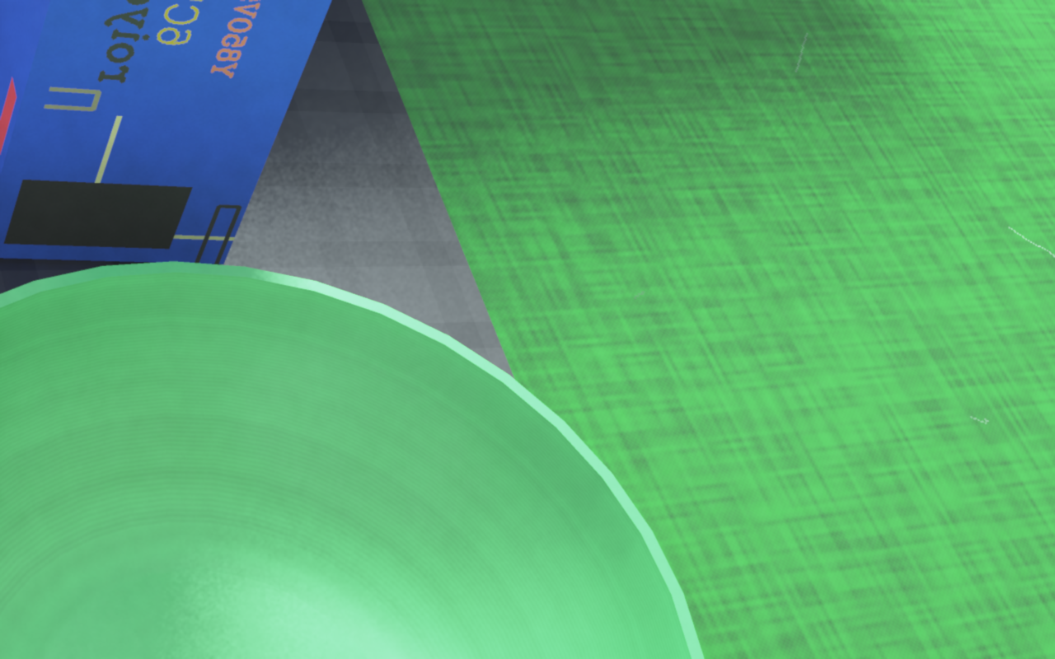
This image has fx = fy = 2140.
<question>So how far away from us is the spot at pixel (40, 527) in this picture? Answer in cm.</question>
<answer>44.7 cm</answer>
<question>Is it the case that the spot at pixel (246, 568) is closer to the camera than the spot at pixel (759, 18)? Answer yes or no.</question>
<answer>yes</answer>
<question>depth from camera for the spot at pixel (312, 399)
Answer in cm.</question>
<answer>47.7 cm</answer>
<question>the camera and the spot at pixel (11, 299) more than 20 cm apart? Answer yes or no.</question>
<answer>yes</answer>
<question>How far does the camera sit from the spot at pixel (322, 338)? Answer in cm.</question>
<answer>47.5 cm</answer>
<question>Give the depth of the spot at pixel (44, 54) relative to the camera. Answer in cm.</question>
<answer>45.4 cm</answer>
